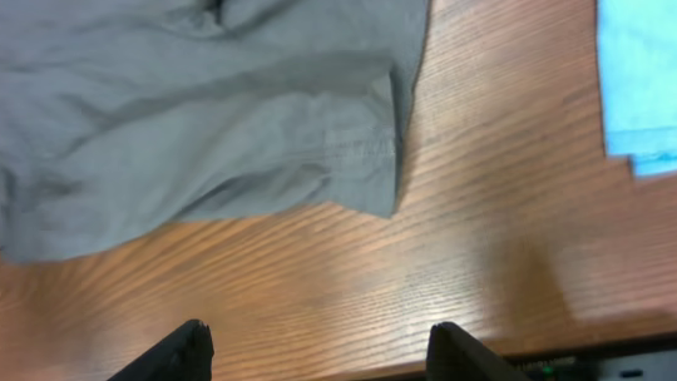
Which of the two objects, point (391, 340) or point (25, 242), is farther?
point (25, 242)

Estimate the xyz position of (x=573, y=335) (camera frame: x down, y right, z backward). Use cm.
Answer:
(11.9, 19.3, -34.0)

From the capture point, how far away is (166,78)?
38.4 centimetres

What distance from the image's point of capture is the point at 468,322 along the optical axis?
36.2cm

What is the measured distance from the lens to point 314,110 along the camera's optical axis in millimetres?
356

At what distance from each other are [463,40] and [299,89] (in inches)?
5.44

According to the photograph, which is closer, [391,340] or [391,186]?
[391,186]

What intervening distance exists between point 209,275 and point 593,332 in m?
0.353

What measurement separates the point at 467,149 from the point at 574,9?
12.1cm

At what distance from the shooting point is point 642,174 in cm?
30.1

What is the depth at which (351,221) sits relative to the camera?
36.9 cm

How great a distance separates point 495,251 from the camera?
1.125 ft

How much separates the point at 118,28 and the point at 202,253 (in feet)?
0.781

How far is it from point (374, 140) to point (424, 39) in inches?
3.48

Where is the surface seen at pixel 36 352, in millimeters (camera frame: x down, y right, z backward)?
(216, -401, -516)

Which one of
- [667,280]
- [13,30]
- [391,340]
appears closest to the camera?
[667,280]

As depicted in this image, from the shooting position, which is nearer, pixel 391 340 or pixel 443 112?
pixel 443 112

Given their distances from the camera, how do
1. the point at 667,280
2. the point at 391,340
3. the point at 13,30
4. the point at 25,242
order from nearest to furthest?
the point at 667,280 → the point at 391,340 → the point at 13,30 → the point at 25,242

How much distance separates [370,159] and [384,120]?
3.4cm

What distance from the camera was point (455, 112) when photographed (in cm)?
32.8

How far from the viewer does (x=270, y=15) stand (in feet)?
1.141

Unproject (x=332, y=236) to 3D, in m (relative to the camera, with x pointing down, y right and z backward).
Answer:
(0.042, -0.006, -0.377)

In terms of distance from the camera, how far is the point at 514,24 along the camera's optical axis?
305mm
